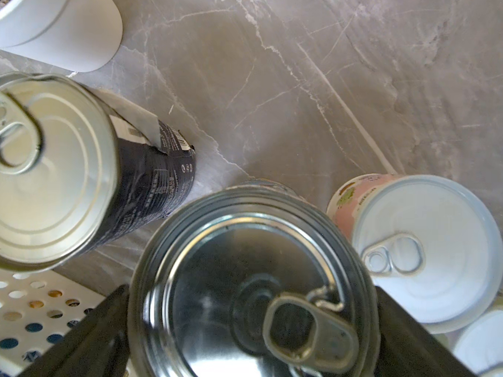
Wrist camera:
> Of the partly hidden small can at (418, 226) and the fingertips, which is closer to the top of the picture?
the partly hidden small can at (418, 226)
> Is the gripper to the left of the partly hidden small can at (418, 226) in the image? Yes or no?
yes
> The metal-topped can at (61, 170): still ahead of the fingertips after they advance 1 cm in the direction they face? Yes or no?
yes
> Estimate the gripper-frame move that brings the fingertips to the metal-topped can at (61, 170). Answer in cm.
left: 7.4 cm; up: 3.9 cm; forward: 2.3 cm
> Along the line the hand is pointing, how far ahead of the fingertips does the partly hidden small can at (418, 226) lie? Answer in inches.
1.6 in
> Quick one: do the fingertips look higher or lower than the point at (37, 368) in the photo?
higher
